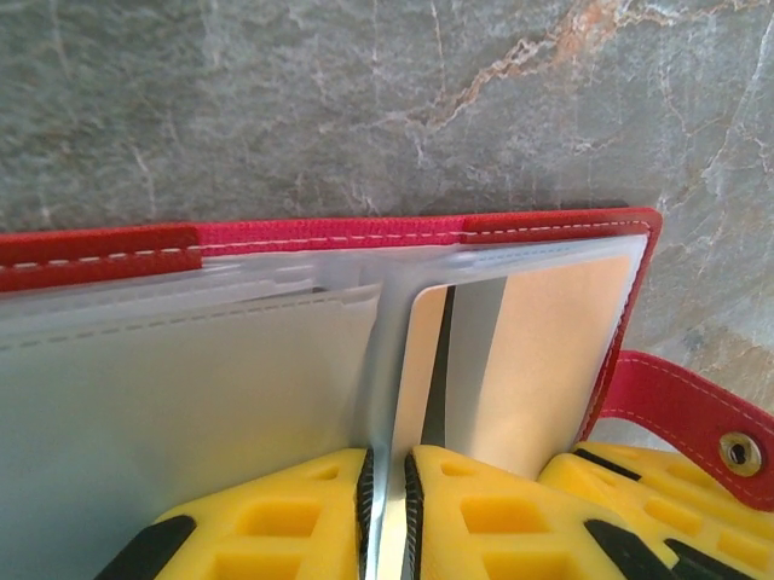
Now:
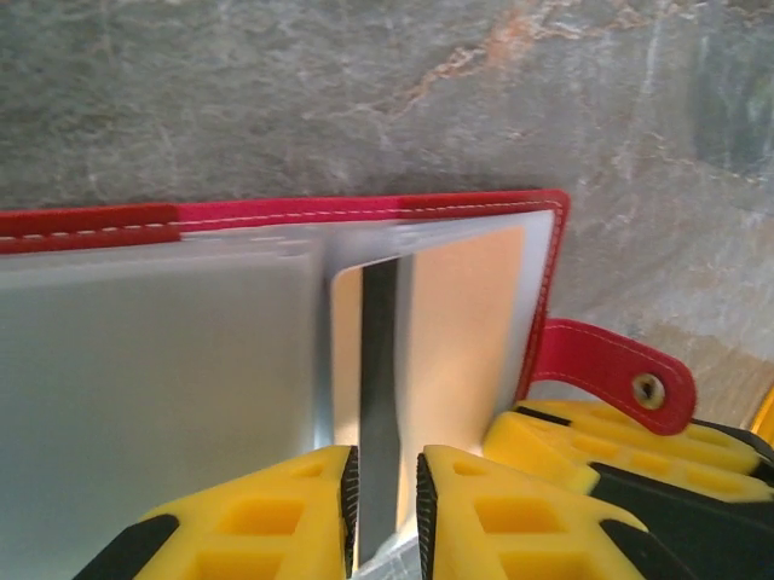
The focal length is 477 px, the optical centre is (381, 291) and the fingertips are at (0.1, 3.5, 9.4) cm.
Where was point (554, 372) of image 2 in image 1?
[621, 410]
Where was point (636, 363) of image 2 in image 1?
[727, 417]
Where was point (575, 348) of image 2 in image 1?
[649, 386]
